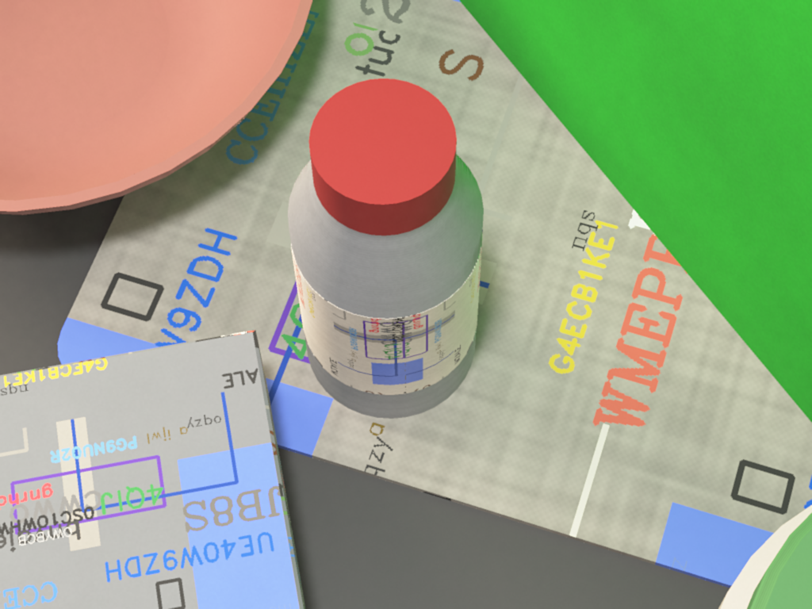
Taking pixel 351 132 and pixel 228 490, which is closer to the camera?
pixel 351 132

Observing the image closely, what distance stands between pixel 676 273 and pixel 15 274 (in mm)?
171

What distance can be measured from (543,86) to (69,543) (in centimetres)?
17.8

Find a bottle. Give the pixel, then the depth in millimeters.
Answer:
(387, 250), 353 millimeters

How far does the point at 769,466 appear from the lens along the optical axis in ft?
1.36

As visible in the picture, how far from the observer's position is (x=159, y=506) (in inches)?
14.81

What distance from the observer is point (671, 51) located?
14.99 inches

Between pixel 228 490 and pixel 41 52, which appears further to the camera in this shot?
pixel 41 52

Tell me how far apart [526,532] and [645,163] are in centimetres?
9.7

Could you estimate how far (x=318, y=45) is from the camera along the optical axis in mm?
470

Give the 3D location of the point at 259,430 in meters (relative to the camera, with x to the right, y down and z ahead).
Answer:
(-0.033, 0.028, 0.384)

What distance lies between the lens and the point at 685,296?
435 mm

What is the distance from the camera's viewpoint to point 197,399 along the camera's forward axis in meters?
0.39

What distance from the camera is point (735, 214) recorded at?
39.5 centimetres

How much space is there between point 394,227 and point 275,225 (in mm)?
104

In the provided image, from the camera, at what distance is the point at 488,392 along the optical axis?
0.42m

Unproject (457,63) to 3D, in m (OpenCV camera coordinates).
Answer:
(0.014, -0.066, 0.467)

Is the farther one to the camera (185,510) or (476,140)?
(476,140)
